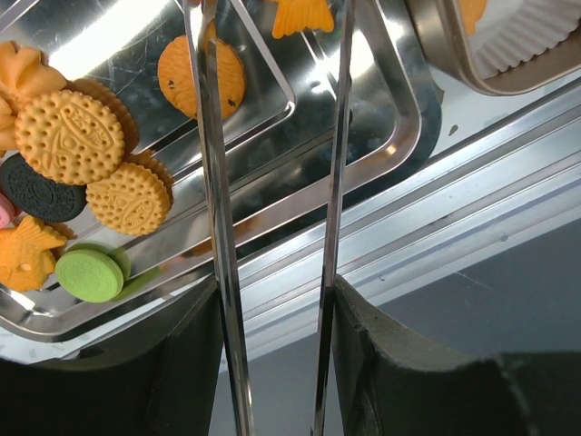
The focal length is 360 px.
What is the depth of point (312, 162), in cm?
21.2
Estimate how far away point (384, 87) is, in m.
0.19
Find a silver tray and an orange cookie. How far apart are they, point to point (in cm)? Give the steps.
Silver tray: pixel (110, 41), depth ≈ 17.5 cm
Orange cookie: pixel (69, 135), depth ≈ 17.9 cm
Difference in the image plane ≈ 5.2 cm
Depth difference = 17.9 − 17.5 = 0.4 cm
Straight-line distance = √(difference in the image plane² + depth difference²) = √(5.2² + 0.4²) = 5.2 cm
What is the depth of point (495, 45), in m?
0.17
